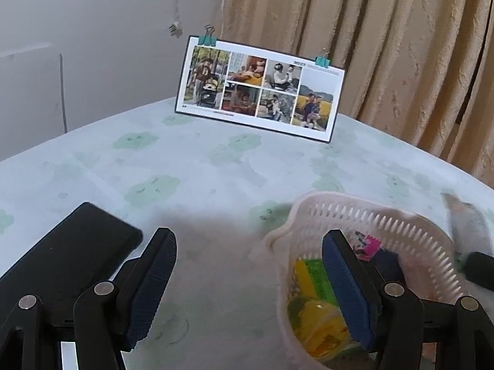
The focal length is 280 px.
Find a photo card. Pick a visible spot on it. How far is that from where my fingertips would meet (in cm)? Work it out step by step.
Where the fingertips would meet: at (246, 232), depth ≈ 13.1 cm
Photo card: at (260, 89), depth ≈ 48.4 cm
Forward = object depth − fingertip depth = 48.4 − 13.1 = 35.3 cm
Right of the fingertips ≈ 2.5 cm
Down from the fingertips ≈ -16.0 cm
Distance = √(forward² + right² + down²) = √(35.3² + 2.5² + (-16.0)²) = 38.8 cm
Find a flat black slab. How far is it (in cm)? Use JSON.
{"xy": [61, 266], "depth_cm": 17.7}
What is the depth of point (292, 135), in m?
0.502
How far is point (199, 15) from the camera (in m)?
1.054
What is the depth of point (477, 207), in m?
0.412
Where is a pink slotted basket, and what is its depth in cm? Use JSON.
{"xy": [374, 225], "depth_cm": 23.1}
